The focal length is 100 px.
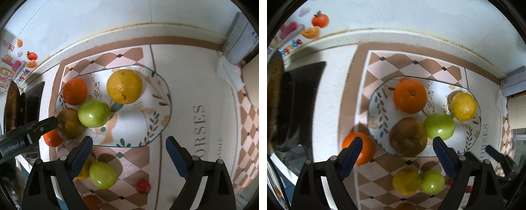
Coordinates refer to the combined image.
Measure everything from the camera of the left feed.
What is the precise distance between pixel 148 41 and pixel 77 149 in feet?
0.941

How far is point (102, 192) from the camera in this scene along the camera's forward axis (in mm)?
180

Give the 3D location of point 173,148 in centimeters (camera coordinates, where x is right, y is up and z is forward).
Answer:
(4.5, -3.8, 8.8)

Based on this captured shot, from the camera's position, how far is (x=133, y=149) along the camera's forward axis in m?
0.187

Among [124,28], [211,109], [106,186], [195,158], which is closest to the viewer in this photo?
[195,158]

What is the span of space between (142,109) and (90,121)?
0.097 meters

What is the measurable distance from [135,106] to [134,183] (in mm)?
166

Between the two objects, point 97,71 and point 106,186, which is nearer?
point 106,186

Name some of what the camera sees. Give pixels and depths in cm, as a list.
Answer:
- checkered mat [134, 168]: 18.0 cm
- oval floral plate [155, 129]: 16.6 cm
- smooth loose green apple [102, 175]: 14.7 cm

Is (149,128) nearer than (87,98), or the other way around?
(149,128)

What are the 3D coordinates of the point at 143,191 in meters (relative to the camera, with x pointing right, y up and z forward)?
(0.029, -0.159, 0.145)

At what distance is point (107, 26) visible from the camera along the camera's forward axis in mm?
195

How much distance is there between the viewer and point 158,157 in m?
0.174

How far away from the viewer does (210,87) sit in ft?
0.564

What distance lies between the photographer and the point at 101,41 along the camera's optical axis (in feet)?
0.781

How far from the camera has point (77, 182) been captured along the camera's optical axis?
7.75 inches

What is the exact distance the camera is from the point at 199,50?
0.191m

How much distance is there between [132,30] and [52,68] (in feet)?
1.143
